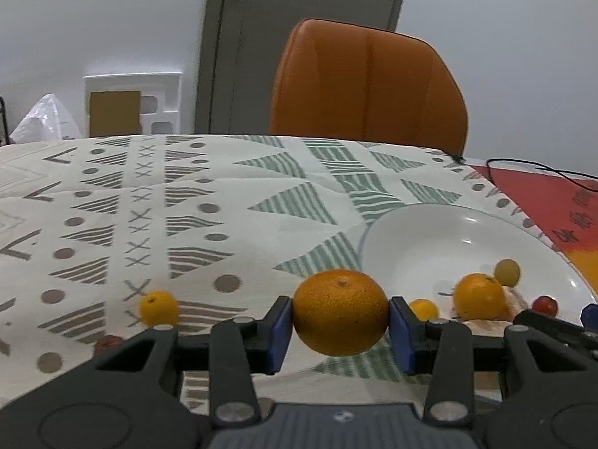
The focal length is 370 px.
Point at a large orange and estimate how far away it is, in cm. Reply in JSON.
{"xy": [341, 310], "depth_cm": 13.2}
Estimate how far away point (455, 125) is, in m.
0.817
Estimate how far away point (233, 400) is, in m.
0.063
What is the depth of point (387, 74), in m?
0.782
